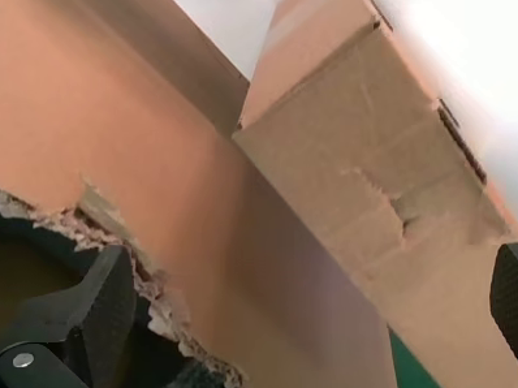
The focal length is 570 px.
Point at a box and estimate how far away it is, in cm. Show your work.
Location: (349, 138)
Opposite edges: (343, 265), (480, 166)
Apparent span = √((480 - 343)² + (265 - 166)²) = 169 px
Physical span ≈ 5.2 cm
Depth = focal length × physical span / apparent span = 570 × 5.2 / 169 = 17.5 cm
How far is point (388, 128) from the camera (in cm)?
16.5
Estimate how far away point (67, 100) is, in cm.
30.8
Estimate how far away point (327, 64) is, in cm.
15.9
